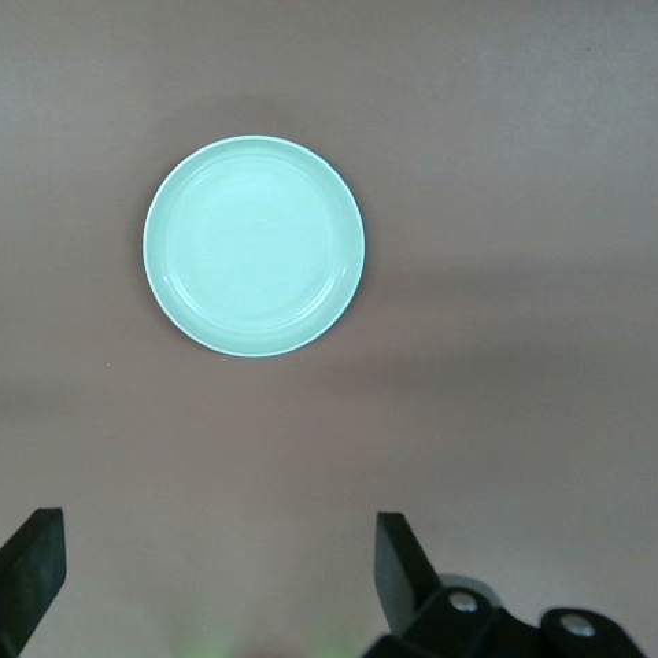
the mint-green plate at (x=254, y=247) offset from the gripper tips along pointing direction (centimetres) ... 34.4
end effector lateral offset to the mint-green plate at (x=254, y=247) (centimetres; count right as positive) ... 0.9
EE-frame vertical error the mint-green plate at (x=254, y=247) (centimetres; positive means down) ... -9.8
